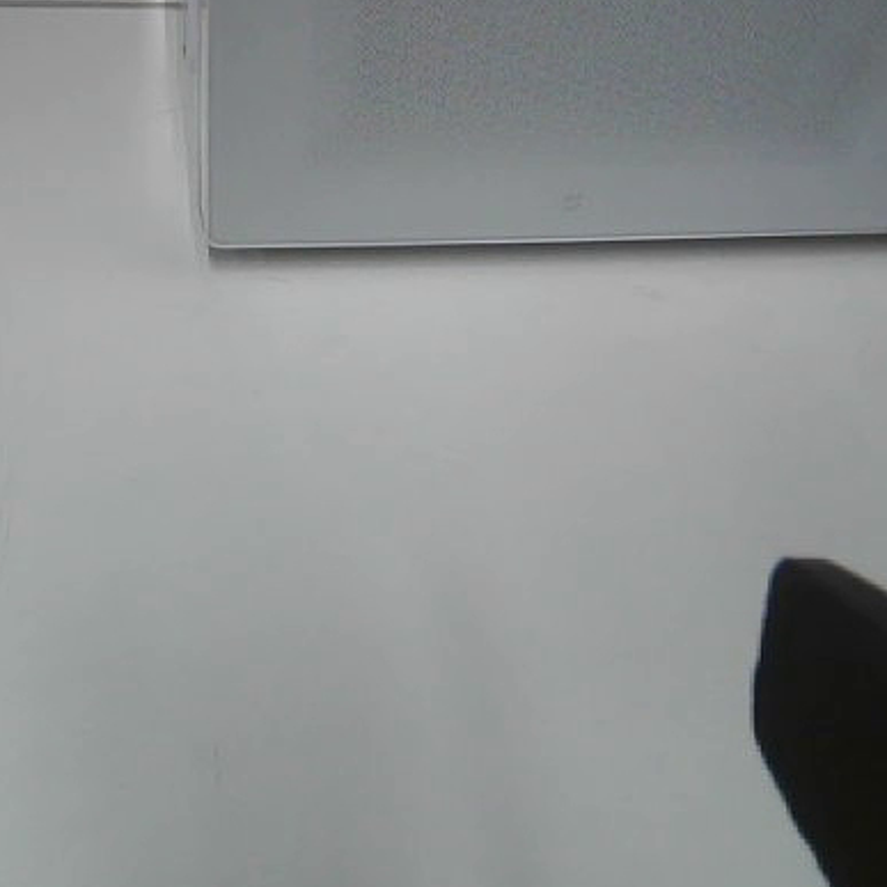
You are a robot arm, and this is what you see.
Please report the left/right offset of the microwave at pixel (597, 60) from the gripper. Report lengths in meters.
0.125 right
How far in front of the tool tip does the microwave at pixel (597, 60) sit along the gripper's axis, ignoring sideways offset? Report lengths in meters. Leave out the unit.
0.397
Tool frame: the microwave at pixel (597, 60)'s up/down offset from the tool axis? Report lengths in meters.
0.026 up
